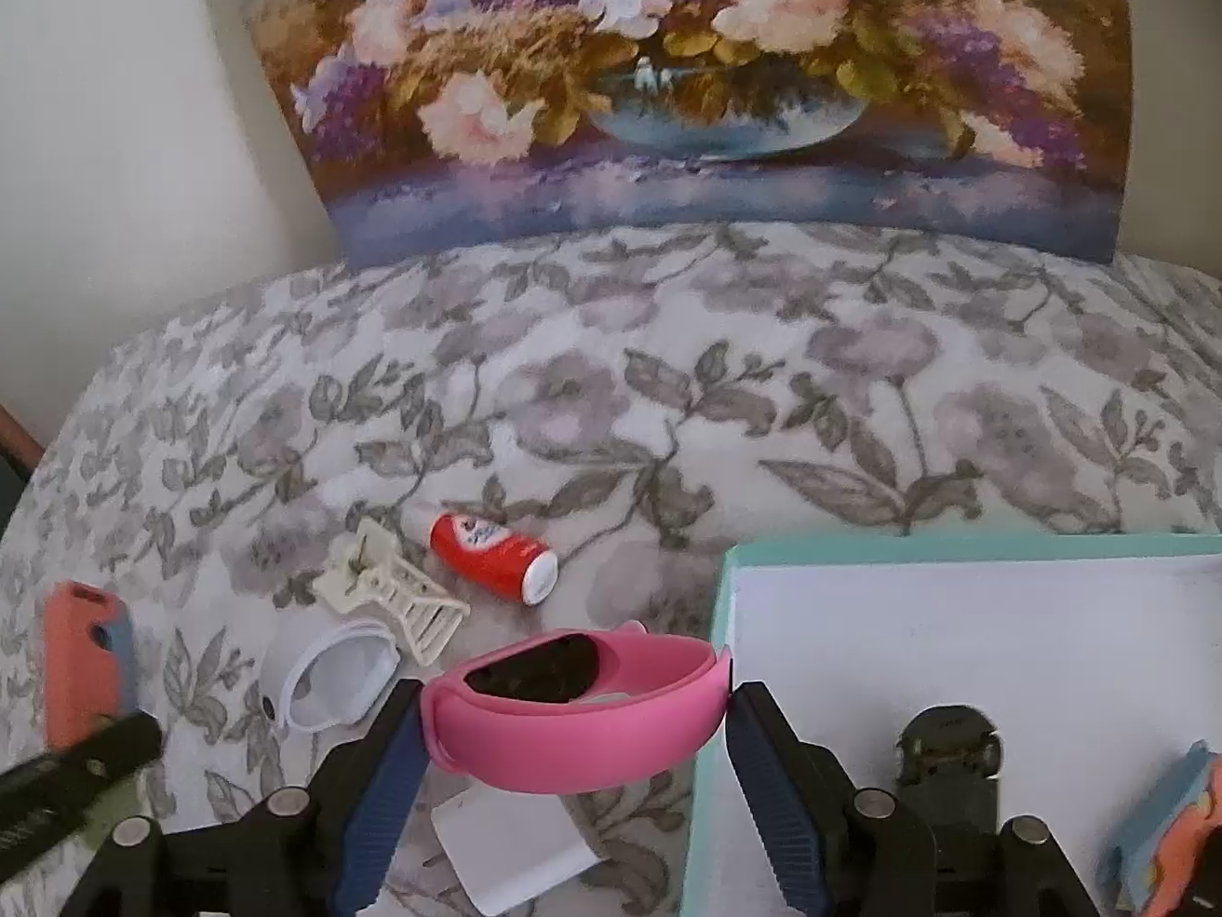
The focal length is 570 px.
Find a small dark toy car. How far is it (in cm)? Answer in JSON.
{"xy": [946, 766], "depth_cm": 13.3}
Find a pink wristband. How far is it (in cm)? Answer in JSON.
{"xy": [578, 720], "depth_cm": 9.4}
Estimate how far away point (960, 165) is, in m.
0.24
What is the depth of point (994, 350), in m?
0.23
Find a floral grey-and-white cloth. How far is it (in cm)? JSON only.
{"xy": [750, 403], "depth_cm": 24.7}
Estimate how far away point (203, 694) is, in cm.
24.7
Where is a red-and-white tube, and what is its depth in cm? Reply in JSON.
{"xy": [494, 554], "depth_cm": 21.8}
